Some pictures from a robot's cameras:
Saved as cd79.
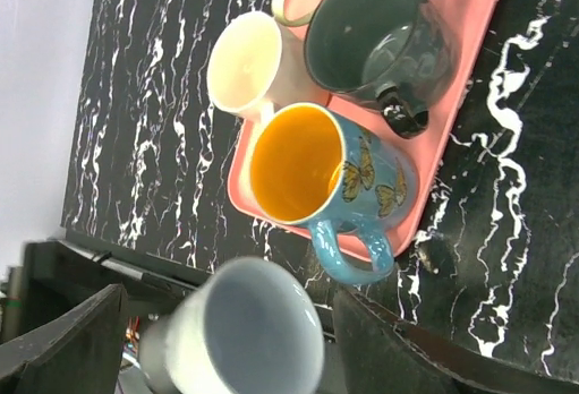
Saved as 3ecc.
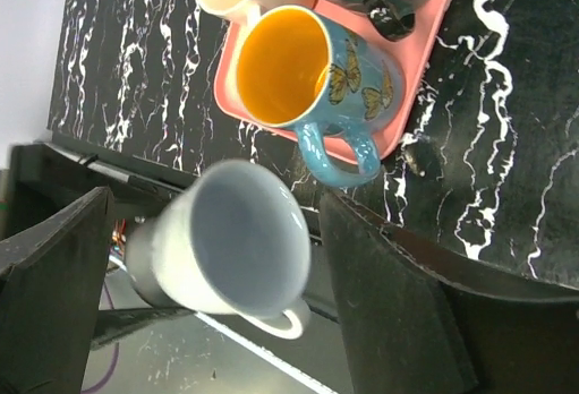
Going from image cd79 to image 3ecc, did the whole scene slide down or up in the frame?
Up.

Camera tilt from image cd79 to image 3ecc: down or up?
Down.

